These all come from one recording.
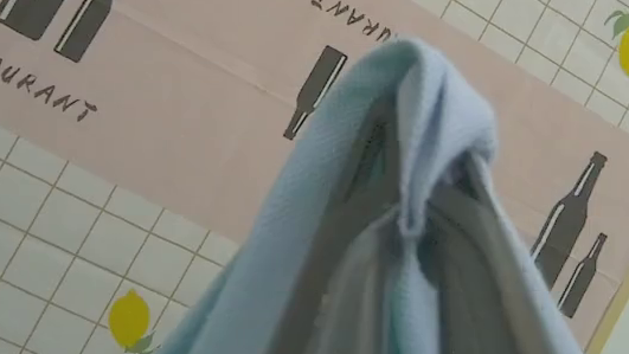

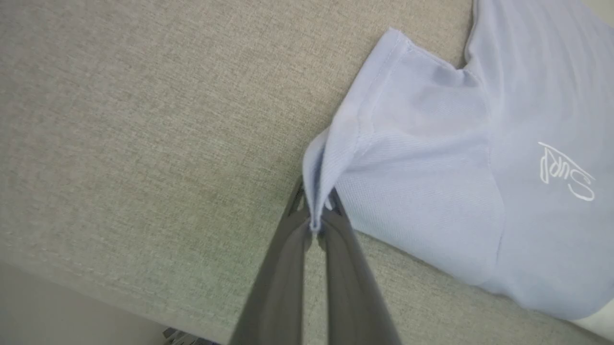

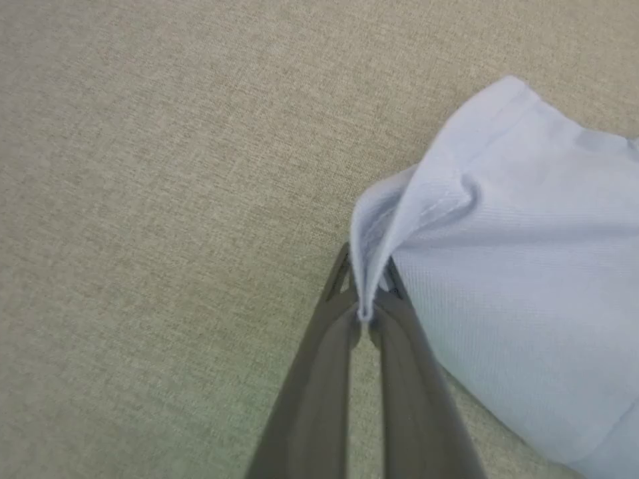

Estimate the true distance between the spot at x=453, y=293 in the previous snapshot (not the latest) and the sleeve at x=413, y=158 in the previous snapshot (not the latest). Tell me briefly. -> Around 9 cm, point to point.
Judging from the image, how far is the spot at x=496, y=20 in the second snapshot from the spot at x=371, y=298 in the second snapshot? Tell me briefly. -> 23 cm
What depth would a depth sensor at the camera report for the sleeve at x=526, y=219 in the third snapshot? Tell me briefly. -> About 11 cm from the camera.
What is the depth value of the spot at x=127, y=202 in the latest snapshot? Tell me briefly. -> Roughly 14 cm.
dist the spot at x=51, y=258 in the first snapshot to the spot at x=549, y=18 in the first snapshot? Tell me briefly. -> Around 57 cm.
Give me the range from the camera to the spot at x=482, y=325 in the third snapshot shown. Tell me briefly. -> The camera is 11 cm from the spot at x=482, y=325 in the third snapshot shown.
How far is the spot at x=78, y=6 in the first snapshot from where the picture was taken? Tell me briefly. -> Maybe 57 cm.
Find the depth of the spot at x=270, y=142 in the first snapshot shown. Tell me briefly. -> About 62 cm.
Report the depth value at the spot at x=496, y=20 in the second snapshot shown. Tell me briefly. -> 18 cm.
